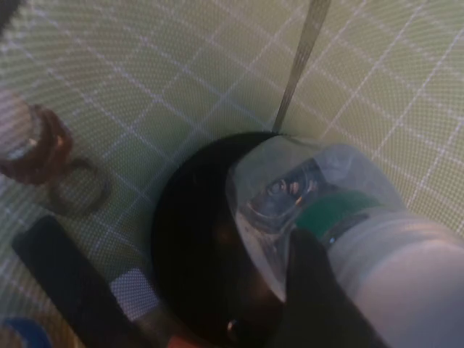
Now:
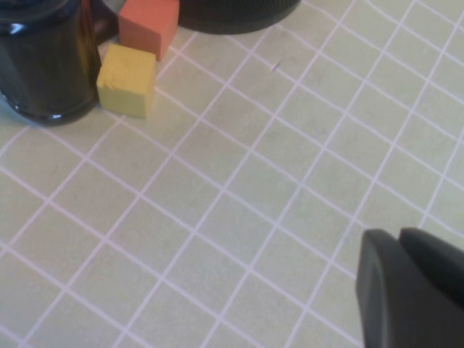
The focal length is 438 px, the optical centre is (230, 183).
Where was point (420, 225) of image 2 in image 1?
out of view
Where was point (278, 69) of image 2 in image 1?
out of view
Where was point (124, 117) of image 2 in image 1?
out of view
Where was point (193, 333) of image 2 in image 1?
out of view
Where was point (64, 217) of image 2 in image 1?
out of view
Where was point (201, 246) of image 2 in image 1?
out of view
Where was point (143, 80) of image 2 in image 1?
out of view
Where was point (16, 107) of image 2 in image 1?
out of view
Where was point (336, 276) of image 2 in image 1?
out of view
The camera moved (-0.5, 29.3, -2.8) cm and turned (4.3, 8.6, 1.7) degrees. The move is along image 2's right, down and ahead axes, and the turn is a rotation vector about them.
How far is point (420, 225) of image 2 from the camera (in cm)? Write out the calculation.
Same point in image 1: out of view, so can't triangulate
Estimated depth ≈ 36.3 cm
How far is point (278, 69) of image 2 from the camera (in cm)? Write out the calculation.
Same point in image 1: out of view, so can't triangulate
Estimated depth ≈ 39.2 cm
